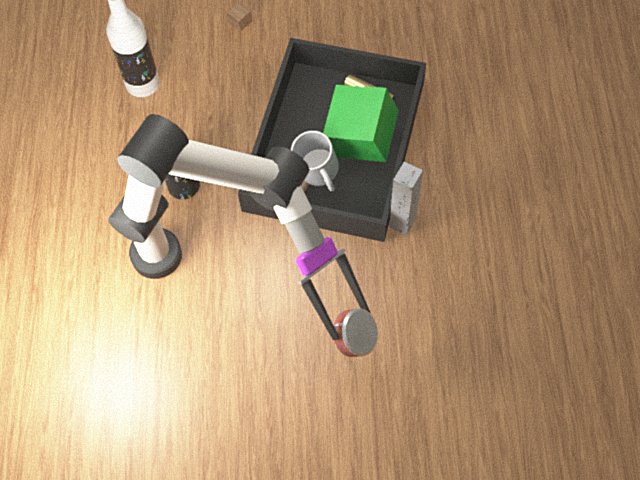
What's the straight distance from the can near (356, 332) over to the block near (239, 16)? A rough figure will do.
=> Estimated: 3 feet.
